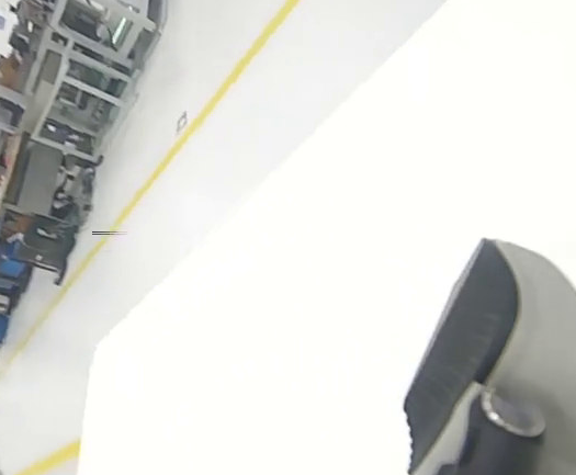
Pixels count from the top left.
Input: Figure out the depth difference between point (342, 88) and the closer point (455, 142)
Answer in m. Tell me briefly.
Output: Looks like 1.35 meters.
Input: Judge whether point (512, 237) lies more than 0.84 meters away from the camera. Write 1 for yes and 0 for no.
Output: 0
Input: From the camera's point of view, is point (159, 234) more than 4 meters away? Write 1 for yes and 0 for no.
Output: 0
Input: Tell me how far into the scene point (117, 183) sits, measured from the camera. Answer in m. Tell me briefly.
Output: Roughly 3.66 meters.
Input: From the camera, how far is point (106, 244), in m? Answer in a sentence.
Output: Its depth is about 3.45 meters.
